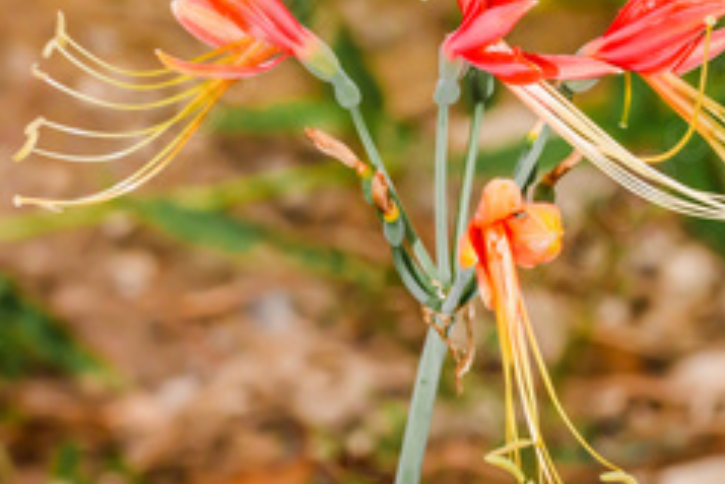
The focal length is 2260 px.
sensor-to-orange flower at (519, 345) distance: 41.4 cm
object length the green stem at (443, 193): 3.3 cm
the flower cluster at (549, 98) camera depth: 42.9 cm
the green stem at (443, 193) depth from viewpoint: 42.5 cm
